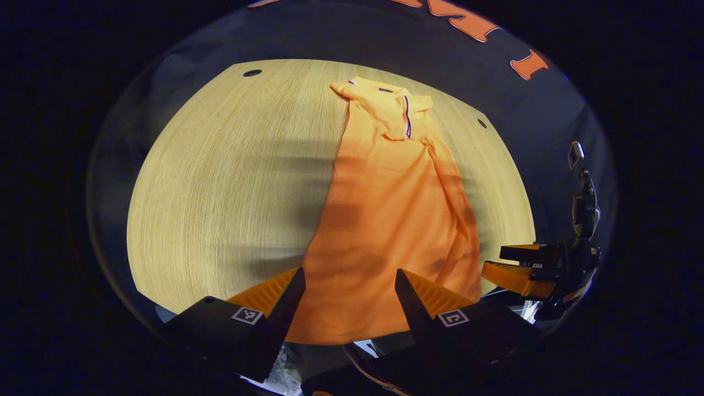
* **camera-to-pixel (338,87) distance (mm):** 333
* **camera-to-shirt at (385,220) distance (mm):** 256
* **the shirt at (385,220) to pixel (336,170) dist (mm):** 111
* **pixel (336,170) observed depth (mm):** 260
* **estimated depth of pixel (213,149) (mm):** 224
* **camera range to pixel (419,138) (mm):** 335
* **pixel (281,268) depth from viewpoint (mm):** 198
